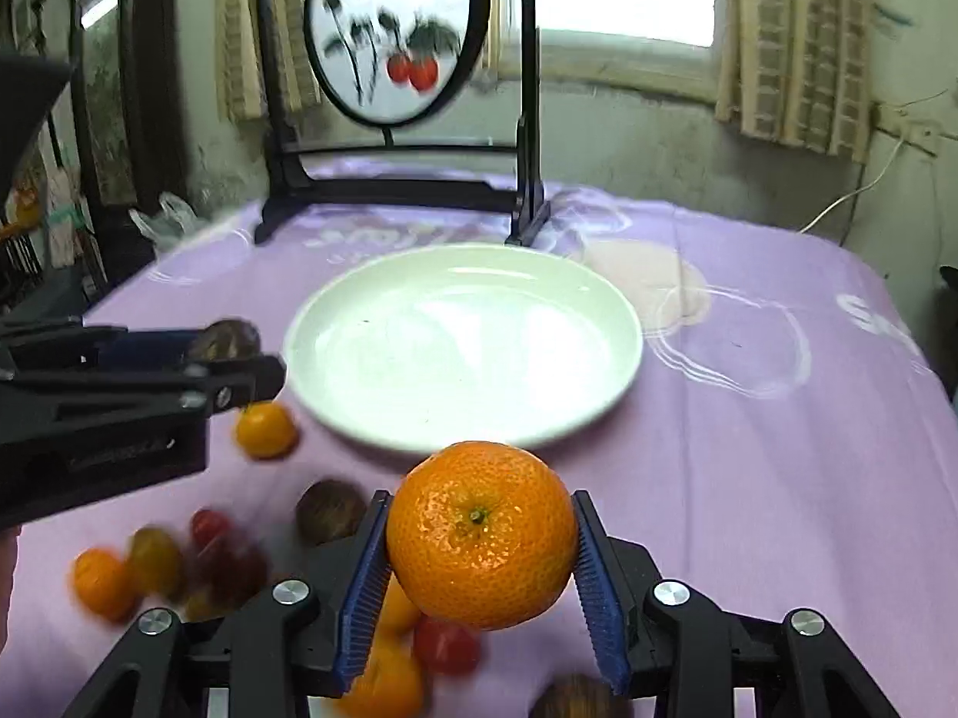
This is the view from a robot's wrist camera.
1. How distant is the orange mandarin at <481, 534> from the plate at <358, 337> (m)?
Approximately 0.305 m
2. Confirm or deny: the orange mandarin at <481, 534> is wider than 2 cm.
Yep
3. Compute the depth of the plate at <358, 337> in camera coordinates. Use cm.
Approximately 37.3 cm
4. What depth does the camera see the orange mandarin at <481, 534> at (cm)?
Approximately 9.2 cm
